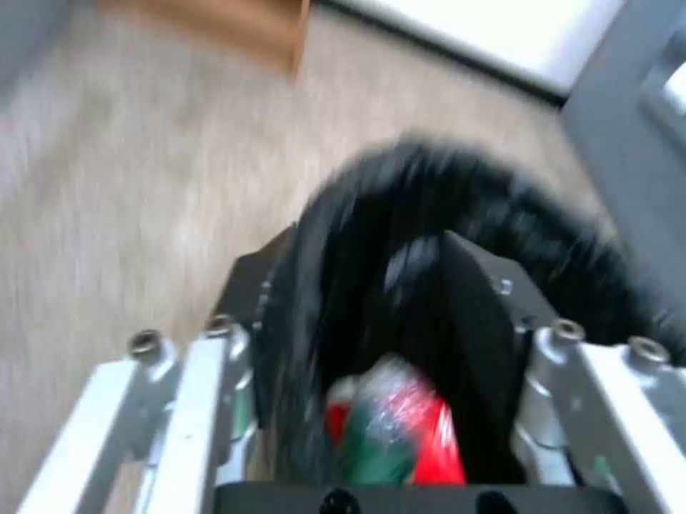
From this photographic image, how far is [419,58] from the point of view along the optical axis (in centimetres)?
99.9

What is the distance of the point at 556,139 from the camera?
1006 millimetres

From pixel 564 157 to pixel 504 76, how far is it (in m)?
0.262

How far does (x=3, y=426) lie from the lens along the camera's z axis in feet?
1.015

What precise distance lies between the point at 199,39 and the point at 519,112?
0.872 m

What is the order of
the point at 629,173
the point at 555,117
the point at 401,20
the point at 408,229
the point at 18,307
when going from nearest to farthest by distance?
1. the point at 408,229
2. the point at 18,307
3. the point at 629,173
4. the point at 401,20
5. the point at 555,117

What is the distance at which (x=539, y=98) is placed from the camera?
43.48 inches

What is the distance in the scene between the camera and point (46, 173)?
45.0 centimetres

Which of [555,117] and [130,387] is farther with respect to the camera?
[555,117]

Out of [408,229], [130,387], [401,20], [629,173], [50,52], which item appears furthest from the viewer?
[401,20]

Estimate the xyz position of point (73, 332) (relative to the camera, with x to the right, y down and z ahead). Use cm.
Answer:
(-28.5, 6.0, 36.5)

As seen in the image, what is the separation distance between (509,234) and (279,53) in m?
0.605

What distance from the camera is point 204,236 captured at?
47.5cm

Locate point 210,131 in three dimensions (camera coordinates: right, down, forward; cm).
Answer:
(-22.4, -15.8, 58.4)

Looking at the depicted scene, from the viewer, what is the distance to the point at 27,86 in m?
0.515

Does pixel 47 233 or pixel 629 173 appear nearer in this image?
pixel 47 233

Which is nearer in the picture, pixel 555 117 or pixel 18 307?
pixel 18 307

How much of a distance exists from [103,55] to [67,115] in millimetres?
139

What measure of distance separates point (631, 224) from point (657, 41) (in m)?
0.330

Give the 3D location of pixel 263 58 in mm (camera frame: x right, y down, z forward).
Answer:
(-167, -311, 724)

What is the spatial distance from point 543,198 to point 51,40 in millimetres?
751

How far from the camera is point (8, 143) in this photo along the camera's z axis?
45.5cm

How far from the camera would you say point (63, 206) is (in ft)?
1.423
